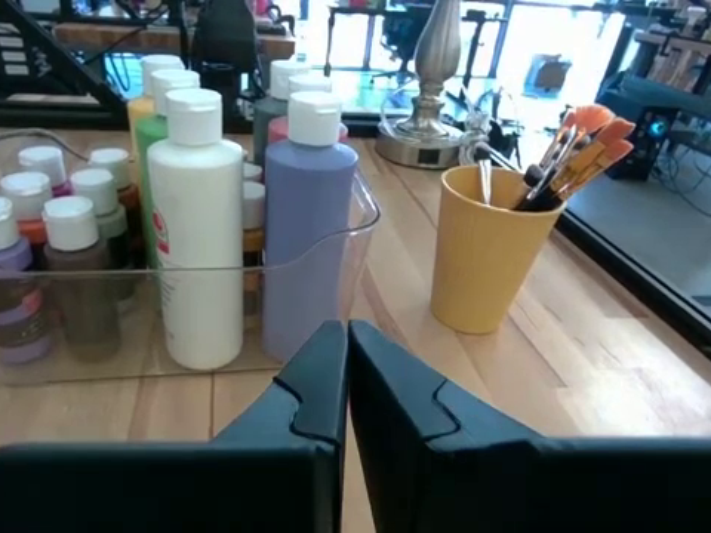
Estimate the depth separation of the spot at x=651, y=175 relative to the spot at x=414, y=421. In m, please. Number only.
3.350

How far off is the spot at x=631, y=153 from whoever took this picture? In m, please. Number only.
3.304

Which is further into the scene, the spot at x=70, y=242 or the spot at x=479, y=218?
spot at x=479, y=218

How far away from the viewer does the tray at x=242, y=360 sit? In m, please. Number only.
0.300

